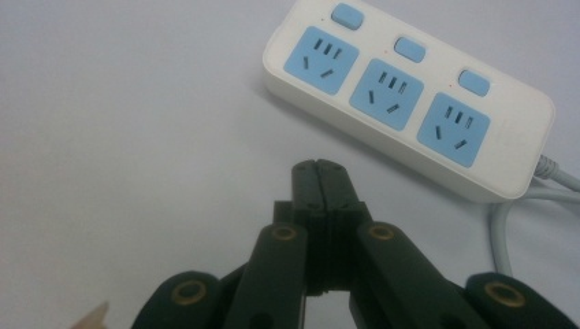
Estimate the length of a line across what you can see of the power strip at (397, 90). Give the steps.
Real span ≈ 16.4 cm
Endpoints: (277, 29), (536, 161)
Span in the image = √((536 - 277)² + (161 - 29)²) = 291 px
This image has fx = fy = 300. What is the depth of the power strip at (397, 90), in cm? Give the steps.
Depth = focal length · real span / span in the image = 300 · 16.4 / 291 = 16.9 cm
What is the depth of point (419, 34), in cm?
17.8
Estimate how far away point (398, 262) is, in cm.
6.2
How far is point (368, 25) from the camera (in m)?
0.178
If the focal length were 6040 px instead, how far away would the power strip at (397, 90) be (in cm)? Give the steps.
Depth = focal length · real span / span in the image = 6040 · 16.4 / 291 = 340.4 cm
